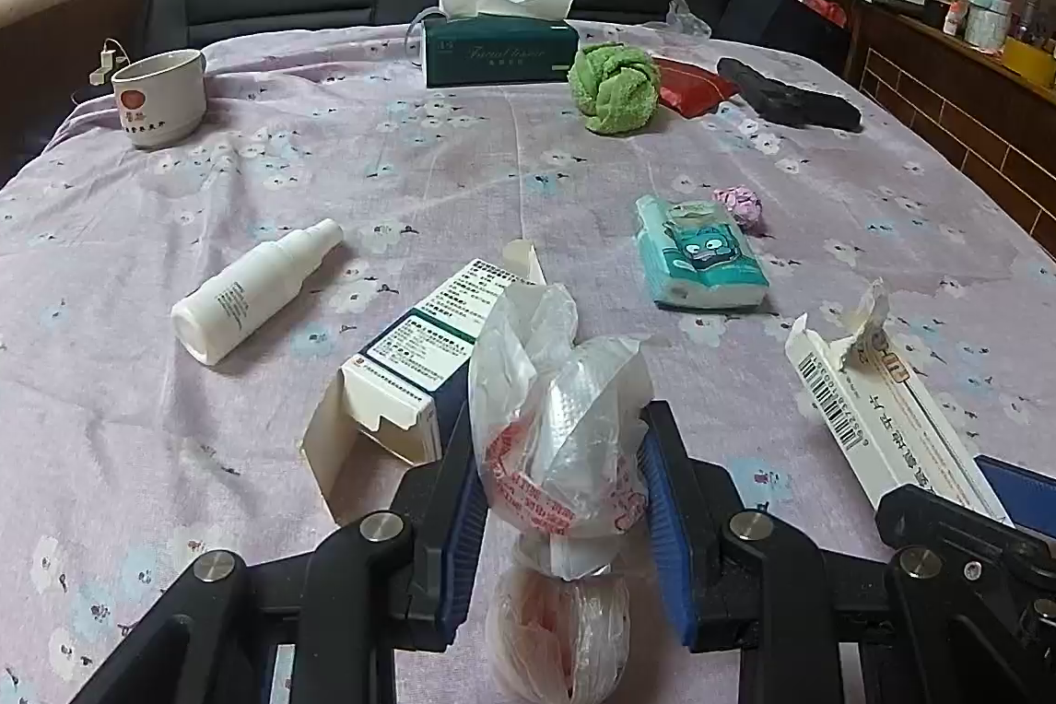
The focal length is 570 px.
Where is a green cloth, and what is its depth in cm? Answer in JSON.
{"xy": [614, 80], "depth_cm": 41.3}
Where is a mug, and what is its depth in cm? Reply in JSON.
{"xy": [158, 92], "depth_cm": 34.4}
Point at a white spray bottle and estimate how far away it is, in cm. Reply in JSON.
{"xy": [235, 300], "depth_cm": 20.1}
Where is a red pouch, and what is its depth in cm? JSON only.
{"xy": [690, 88], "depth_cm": 49.0}
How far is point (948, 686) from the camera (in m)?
0.042
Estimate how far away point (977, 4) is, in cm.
78.9
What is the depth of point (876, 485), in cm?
14.1
